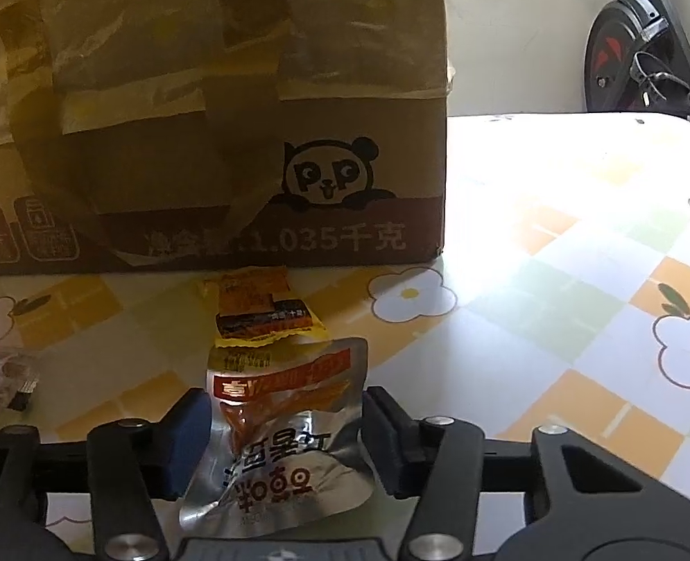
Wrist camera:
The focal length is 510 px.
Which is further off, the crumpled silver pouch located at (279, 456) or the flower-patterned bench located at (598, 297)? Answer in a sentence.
For the crumpled silver pouch located at (279, 456) versus the flower-patterned bench located at (598, 297), the deeper object is the flower-patterned bench.
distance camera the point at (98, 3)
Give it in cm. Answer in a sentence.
The estimated depth of the point at (98, 3) from the camera is 17.5 cm.
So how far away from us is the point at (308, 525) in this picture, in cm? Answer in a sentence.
The depth at the point at (308, 525) is 12.8 cm.
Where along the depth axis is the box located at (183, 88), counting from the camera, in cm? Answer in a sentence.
The box located at (183, 88) is at a depth of 19.7 cm.
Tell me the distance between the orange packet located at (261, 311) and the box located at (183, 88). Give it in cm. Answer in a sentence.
As the crow flies, the orange packet located at (261, 311) to the box located at (183, 88) is 9.9 cm.
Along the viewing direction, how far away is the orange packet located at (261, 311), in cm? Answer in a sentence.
The orange packet located at (261, 311) appears at a camera distance of 20.7 cm.
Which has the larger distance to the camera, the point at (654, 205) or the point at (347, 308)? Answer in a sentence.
Of the point at (654, 205) and the point at (347, 308), the one farther from the camera is the point at (654, 205).
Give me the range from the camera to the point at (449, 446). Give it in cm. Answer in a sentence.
In camera coordinates, the point at (449, 446) has a depth of 8.8 cm.
